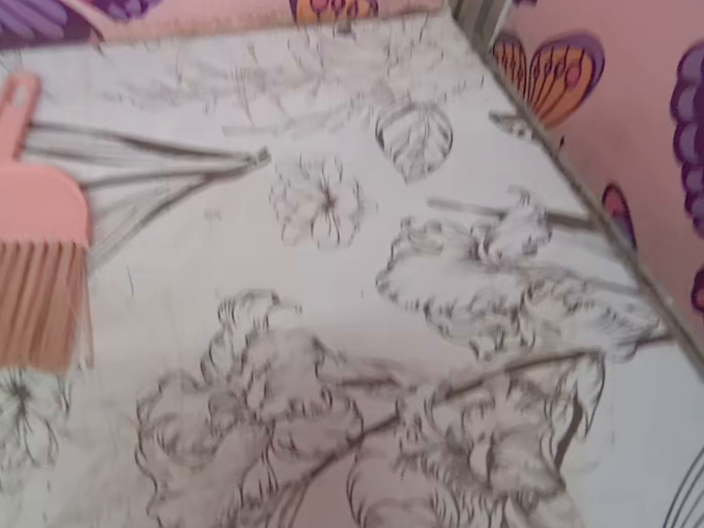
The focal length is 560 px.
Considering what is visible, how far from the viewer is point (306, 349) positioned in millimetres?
246

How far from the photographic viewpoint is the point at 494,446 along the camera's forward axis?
0.237m

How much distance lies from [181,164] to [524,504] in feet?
0.724

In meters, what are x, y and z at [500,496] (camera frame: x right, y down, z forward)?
(0.053, 0.081, 0.225)

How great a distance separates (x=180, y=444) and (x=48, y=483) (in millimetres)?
51

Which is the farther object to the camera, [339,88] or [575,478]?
[339,88]

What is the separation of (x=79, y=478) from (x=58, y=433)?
0.066 feet

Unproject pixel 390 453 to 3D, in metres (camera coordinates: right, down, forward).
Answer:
(0.013, 0.069, 0.226)

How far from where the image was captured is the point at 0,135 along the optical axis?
28.1 centimetres

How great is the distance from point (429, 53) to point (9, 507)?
34.6 cm

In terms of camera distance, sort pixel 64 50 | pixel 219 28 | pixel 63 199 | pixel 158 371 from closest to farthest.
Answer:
pixel 158 371 < pixel 63 199 < pixel 64 50 < pixel 219 28

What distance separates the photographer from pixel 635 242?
374 millimetres

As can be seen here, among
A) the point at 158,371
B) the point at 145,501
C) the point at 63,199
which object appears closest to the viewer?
the point at 145,501

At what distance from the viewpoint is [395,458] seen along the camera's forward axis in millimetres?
225

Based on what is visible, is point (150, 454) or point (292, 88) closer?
point (150, 454)

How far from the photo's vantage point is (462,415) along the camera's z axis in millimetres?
242

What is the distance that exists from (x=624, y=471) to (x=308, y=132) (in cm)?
21.5

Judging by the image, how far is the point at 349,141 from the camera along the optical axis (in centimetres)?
33.1

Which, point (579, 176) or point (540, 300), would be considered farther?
point (579, 176)

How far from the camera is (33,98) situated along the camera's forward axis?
1.003ft

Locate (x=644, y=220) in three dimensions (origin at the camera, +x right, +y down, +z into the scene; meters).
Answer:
(0.164, -0.024, 0.366)

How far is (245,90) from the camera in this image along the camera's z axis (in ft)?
1.128

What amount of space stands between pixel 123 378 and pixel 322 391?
0.084m
